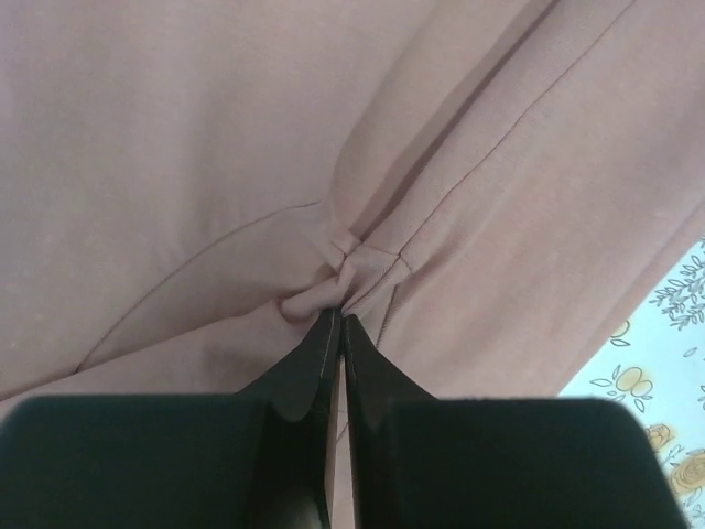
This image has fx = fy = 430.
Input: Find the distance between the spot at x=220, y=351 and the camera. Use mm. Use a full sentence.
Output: Along the camera's viewing axis, the spot at x=220, y=351 is 150 mm out.
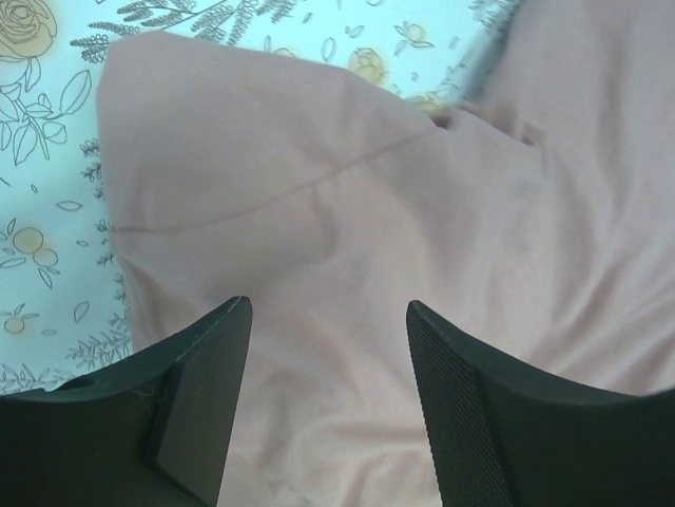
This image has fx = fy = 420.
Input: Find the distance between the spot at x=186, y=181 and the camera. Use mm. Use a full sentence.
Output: Along the camera's viewing axis, the spot at x=186, y=181 is 179 mm out.
